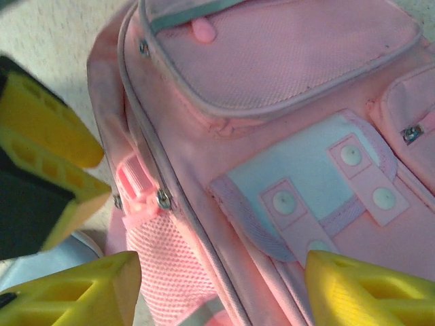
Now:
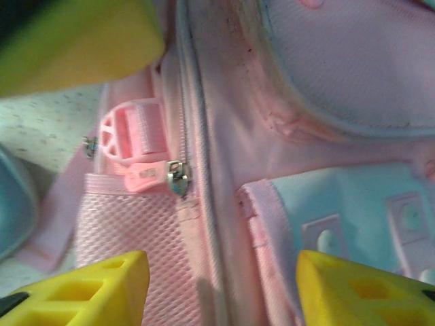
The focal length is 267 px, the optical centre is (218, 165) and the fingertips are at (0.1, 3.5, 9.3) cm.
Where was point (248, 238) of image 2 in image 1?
[224, 217]
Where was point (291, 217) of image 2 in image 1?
[247, 193]
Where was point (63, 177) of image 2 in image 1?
[111, 230]
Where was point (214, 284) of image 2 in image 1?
[209, 257]
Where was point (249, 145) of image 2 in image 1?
[203, 155]
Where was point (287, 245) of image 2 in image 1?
[250, 212]
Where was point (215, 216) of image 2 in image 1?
[193, 213]
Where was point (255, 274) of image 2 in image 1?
[236, 238]
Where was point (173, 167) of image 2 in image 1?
[157, 193]
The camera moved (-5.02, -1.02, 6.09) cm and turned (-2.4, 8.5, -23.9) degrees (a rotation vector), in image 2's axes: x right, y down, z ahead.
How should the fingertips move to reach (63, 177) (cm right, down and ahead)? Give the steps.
Same point in image 1: (111, 230)
Lens distortion: small, but the parallax is too slight for a reliable depth
Depth by eye ≈ 19.1 cm
Right of the camera = (x − centre x) × depth ÷ focal length = (63 − 218) × 19.1 ÷ 267 = -11.1 cm
Down from the camera = (y − centre y) × depth ÷ focal length = (177 − 165) × 19.1 ÷ 267 = 0.9 cm
Offset = (right, down, depth) − fingertips = (-11.1, 0.9, 19.1) − (0.1, 3.5, 9.3) = (-11.2, -2.6, 9.8) cm
Would the fingertips close on that exact spot? no
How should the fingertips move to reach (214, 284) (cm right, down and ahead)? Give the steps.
Same point in image 1: (209, 257)
Lens distortion: small
Without the rotation = (209, 257) rotated by (2.4, -8.5, 23.9) degrees = (135, 227)
Shift in x = 135 − 214 = -79 px
Pixels from centre = 135 − 218 = -83 px
Depth = (focal length × move right − pixels from centre × move ahead) ÷ shift = (267 × (-5.02) − (-83) × 6.09) ÷ (-79) = (-1340.34 − (-505.47)) ÷ (-79) = -834.87 ÷ (-79) = 10.6 cm
Right of the camera = (x − centre x) × depth ÷ focal length = (214 − 218) × 10.6 ÷ 267 = -0.2 cm
Down from the camera = (y − centre y) × depth ÷ focal length = (284 − 165) × 10.6 ÷ 267 = 4.7 cm
Offset = (right, down, depth) − fingertips = (-0.2, 4.7, 10.6) − (0.1, 3.5, 9.3) = (-0.3, 1.2, 1.3) cm
Would the fingertips close on that exact spot? maybe
